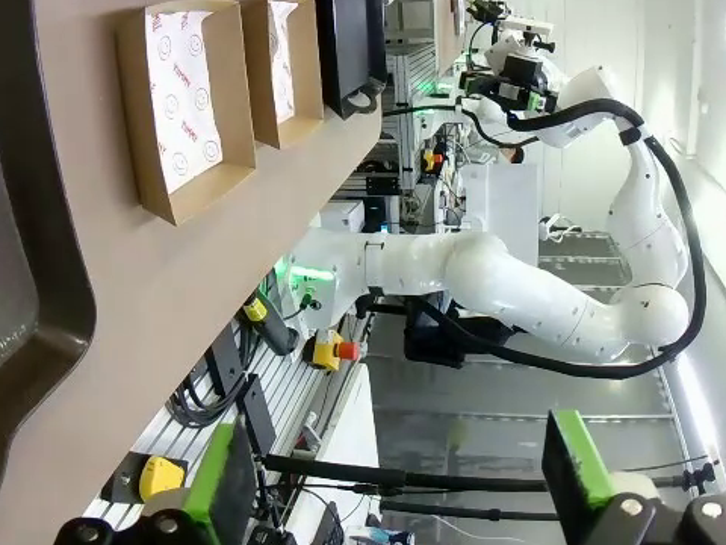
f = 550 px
Of the spot at pixel (557,105) and the spot at pixel (583,214), nearest the camera position is the spot at pixel (557,105).
The depth at the spot at pixel (88,373) is 12 in.
From the lens, the spot at pixel (537,389) is about 155 in away.
Looking at the spot at pixel (3,536) and the spot at pixel (341,311), the camera sits closer to the spot at pixel (3,536).
The spot at pixel (486,397) lies at roughly 157 in from the camera.
Taking depth into account, the spot at pixel (3,536) and the spot at pixel (341,311) are 33 in apart.
